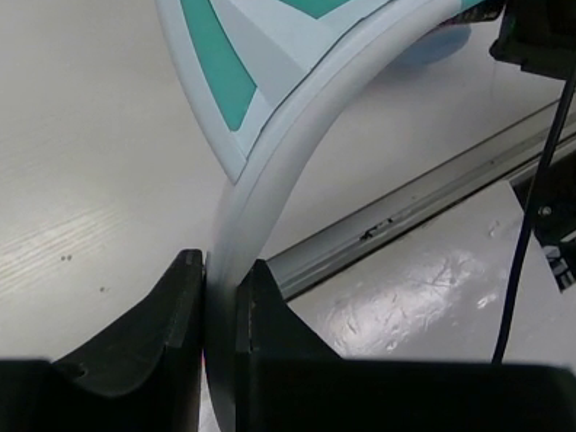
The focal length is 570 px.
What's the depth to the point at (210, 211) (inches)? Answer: Its depth is about 20.2 in.
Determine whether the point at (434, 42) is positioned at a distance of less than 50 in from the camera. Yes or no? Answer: yes
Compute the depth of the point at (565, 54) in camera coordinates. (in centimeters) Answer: It's roughly 33.4 cm from the lens.
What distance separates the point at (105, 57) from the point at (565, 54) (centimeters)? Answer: Straight line: 36.7 cm.
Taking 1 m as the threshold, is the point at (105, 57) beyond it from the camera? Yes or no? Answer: no
